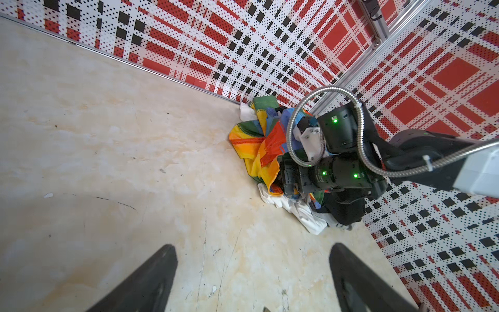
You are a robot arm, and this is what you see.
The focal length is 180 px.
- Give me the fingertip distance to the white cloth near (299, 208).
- 0.347 m
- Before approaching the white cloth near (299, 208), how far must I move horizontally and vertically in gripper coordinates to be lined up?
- right 0.112 m / down 0.206 m
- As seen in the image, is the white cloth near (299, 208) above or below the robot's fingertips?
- above
